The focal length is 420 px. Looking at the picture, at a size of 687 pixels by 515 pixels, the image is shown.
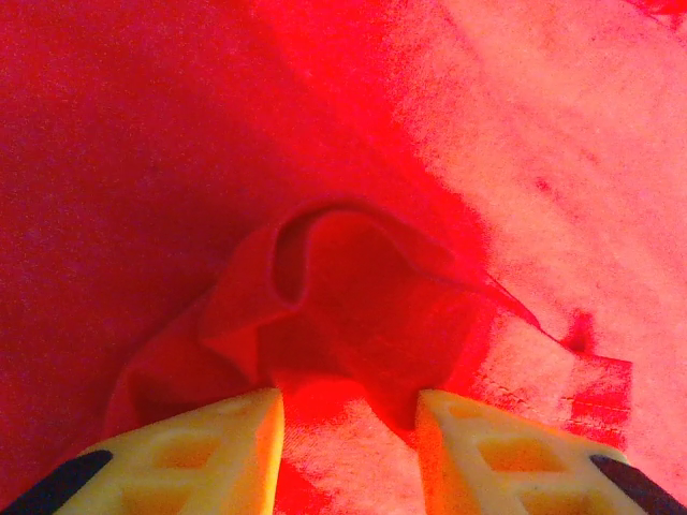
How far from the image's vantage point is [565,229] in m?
0.147

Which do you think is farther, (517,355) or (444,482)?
(517,355)

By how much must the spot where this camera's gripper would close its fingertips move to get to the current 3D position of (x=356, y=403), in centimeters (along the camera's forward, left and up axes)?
(1.1, -0.2, -0.3)

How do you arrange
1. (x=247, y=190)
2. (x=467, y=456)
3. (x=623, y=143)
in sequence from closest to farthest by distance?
(x=467, y=456)
(x=247, y=190)
(x=623, y=143)

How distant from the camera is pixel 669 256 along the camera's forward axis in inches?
7.14

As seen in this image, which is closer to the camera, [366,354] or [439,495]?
[439,495]

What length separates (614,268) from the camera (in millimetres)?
162

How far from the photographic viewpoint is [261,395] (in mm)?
84

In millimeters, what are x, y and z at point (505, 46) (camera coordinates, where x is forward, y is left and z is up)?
(127, -50, 64)

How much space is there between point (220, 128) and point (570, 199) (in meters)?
0.121

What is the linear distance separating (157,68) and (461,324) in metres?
0.091

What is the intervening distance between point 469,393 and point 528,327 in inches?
1.25

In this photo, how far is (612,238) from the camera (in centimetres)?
16.0

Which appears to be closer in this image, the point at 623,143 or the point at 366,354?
the point at 366,354

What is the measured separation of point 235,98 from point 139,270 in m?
0.042

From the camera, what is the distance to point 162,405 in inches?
3.18

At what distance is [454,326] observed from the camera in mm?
107

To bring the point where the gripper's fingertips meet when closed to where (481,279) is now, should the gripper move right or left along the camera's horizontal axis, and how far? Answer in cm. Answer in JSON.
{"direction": "right", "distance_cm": 4.1}

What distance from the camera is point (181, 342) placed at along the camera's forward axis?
3.32 inches

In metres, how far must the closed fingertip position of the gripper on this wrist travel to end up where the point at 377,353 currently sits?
0.015

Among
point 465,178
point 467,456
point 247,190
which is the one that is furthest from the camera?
point 465,178

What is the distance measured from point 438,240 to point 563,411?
0.257 ft

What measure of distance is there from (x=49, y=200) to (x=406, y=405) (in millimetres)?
87

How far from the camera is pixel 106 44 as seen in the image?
0.261 feet

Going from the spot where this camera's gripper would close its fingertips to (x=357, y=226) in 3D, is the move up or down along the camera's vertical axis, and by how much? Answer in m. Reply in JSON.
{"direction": "up", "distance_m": 0.041}

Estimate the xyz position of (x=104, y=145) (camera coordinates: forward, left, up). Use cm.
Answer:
(8.1, 4.6, 2.2)

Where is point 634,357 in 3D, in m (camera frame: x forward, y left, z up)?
(0.174, -0.123, -0.042)
